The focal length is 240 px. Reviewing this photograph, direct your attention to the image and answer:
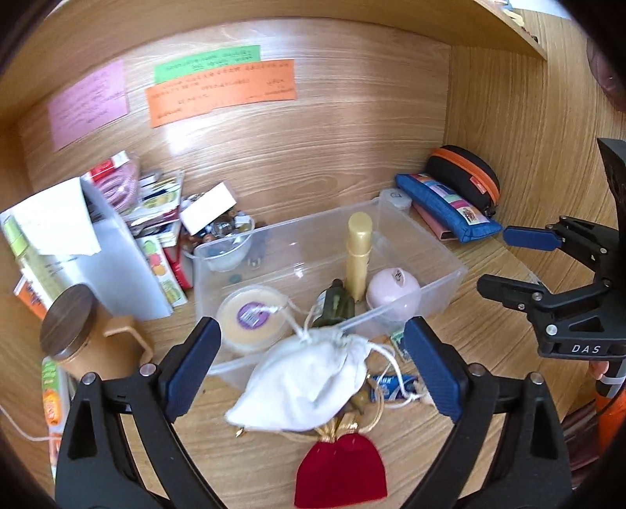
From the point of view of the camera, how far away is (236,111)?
0.907 feet

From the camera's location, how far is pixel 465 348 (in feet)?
0.712

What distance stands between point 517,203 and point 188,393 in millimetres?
477

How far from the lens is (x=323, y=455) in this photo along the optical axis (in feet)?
0.459

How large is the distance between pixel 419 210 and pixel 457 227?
112 mm

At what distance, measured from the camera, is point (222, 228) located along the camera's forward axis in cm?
29.9

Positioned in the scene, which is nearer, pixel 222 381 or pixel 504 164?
pixel 222 381

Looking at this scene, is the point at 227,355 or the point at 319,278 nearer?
the point at 227,355

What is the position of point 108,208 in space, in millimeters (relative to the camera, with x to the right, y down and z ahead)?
(-192, -42, 162)

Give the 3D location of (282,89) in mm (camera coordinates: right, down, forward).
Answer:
(-43, -229, 277)

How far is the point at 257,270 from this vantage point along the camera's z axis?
32.0 cm

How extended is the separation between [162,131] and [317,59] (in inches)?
9.38

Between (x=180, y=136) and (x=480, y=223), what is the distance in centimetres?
46.5

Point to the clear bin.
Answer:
(450,274)

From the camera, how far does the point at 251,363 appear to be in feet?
0.512

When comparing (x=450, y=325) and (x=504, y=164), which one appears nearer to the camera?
(x=450, y=325)

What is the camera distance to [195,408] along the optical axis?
0.591ft

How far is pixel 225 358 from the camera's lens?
0.551ft
